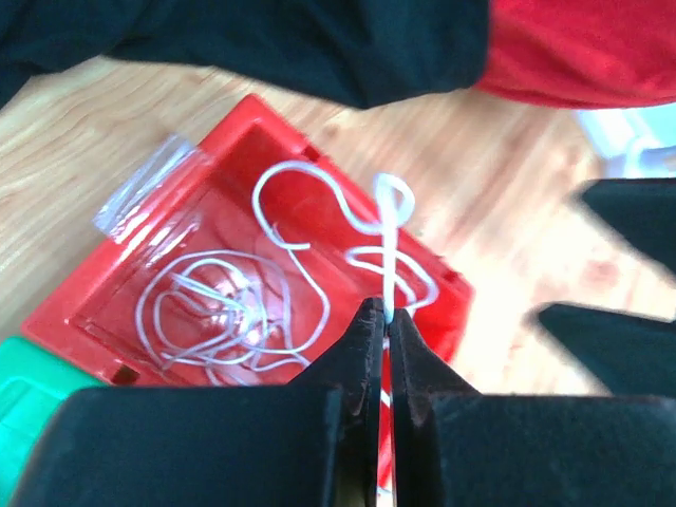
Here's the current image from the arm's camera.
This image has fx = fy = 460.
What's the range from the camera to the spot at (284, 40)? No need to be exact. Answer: Maybe 27 centimeters.
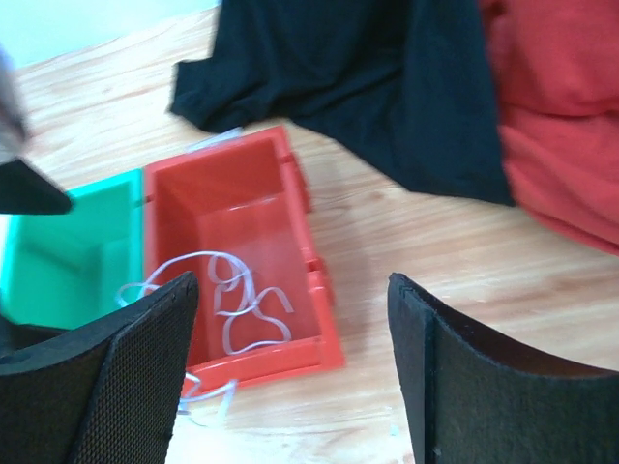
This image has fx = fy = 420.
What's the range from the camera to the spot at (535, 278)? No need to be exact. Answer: Maybe 31 centimeters.
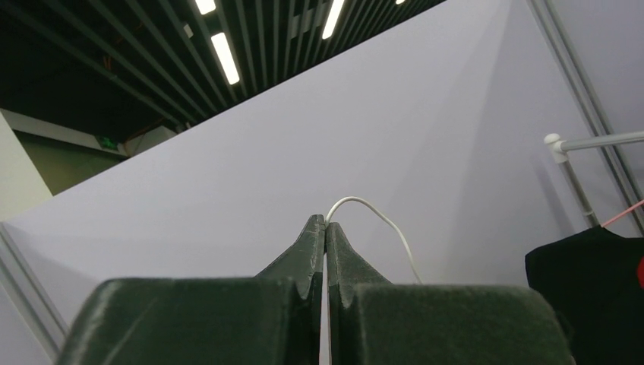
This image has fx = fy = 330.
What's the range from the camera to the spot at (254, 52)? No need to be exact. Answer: Maybe 329 centimeters.
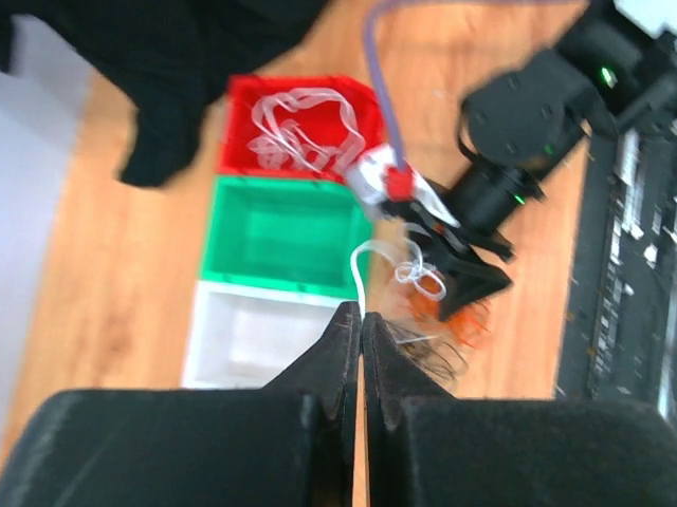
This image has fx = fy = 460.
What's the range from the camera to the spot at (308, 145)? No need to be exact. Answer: Maybe 58 centimeters.
